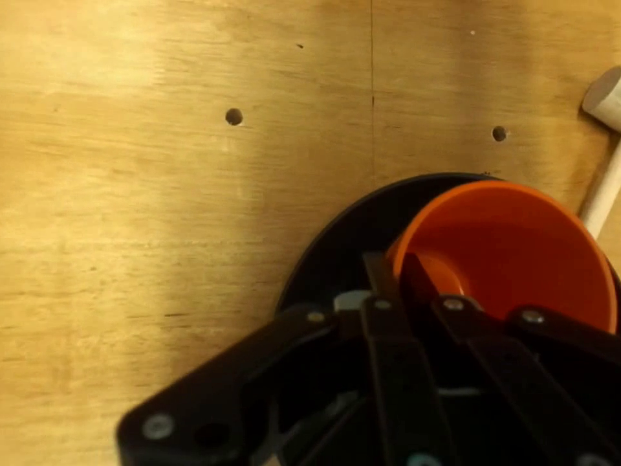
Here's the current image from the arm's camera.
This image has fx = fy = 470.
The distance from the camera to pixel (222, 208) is 261 mm.
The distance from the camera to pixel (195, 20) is 271 mm.
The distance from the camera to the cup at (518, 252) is 203 mm.
